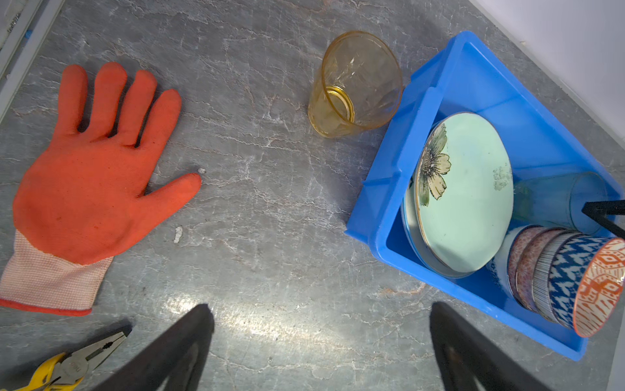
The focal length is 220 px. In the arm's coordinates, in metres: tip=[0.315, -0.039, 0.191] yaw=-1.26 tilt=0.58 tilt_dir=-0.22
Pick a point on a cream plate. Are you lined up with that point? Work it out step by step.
Cream plate: pixel (463, 174)
Spot straight below the gripper: (266, 242)
Offset right in the image ≈ 0.267 m
Offset up in the image ≈ 0.079 m
Image right, in the arm's axes = (cos(yaw), sin(yaw)) = (cos(-1.26), sin(-1.26)) = (0.306, -0.952)
Image up, in the arm's axes = (-sin(yaw), cos(yaw)) = (0.952, 0.306)
Move = offset right * image right + offset up * image up = 0.267 * (0.306, -0.952) + 0.079 * (0.952, 0.306) = (0.157, -0.230) m
New position = tip + move = (0.315, -0.039) + (0.157, -0.230) = (0.472, -0.269) m
Length of the move = sqrt(0.157^2 + (-0.230)^2) = 0.278 m
Lined up (within 0.02 m)? 0.278 >= 0.02, so no
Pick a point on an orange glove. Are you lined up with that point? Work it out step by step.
Orange glove: pixel (83, 210)
Spot straight below the gripper: (266, 242)
Offset right in the image ≈ -0.167 m
Offset up in the image ≈ 0.040 m
Image right, in the arm's axes = (cos(yaw), sin(yaw)) = (cos(-1.26), sin(-1.26)) = (0.306, -0.952)
Image up, in the arm's axes = (-sin(yaw), cos(yaw)) = (0.952, 0.306)
Move = offset right * image right + offset up * image up = -0.167 * (0.306, -0.952) + 0.040 * (0.952, 0.306) = (-0.013, 0.171) m
New position = tip + move = (0.315, -0.039) + (-0.013, 0.171) = (0.302, 0.132) m
Length of the move = sqrt((-0.013)^2 + 0.171^2) = 0.171 m
Lined up (within 0.02 m)? 0.171 >= 0.02, so no
